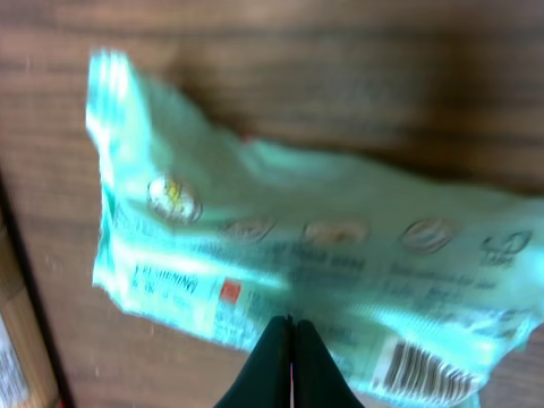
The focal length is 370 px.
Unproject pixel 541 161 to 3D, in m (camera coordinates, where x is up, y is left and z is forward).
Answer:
(0.010, -0.065, 0.084)

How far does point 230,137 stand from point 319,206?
0.110ft

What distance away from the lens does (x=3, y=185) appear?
0.15 m

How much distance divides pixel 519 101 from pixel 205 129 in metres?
0.08

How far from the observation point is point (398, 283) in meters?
0.10

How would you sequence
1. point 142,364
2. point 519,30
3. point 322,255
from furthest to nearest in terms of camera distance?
point 142,364 → point 322,255 → point 519,30

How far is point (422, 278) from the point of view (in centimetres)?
9.4

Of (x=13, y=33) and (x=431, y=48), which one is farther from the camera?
(x=13, y=33)

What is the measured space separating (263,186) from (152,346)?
10.5cm

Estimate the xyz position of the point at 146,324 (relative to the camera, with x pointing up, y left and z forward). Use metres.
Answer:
(-0.052, 0.054, 0.161)

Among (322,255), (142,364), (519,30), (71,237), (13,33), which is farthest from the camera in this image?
(142,364)

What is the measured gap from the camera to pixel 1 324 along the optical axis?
0.16 m

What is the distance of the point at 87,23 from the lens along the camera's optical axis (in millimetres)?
112

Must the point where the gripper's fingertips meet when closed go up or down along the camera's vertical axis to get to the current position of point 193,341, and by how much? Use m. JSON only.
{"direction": "down", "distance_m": 0.023}

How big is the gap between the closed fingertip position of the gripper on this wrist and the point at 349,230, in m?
0.03

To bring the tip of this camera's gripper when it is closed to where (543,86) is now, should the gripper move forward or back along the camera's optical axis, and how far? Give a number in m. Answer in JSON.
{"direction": "back", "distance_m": 0.017}

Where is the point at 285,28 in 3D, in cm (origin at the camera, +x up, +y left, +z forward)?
(4.4, -0.3, 9.3)

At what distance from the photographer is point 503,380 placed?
11.1cm

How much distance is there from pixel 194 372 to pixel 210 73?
127 mm

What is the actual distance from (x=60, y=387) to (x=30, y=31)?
0.18 meters

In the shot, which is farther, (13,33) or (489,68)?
(13,33)

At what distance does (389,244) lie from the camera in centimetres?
9.5

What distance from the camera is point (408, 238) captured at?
0.306 ft

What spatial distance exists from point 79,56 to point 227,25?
52 millimetres

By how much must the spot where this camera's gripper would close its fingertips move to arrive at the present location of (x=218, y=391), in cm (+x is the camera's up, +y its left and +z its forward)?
(-4.8, 2.9, 6.9)

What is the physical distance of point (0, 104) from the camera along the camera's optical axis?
13.8 centimetres

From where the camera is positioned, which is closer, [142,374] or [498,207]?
[498,207]
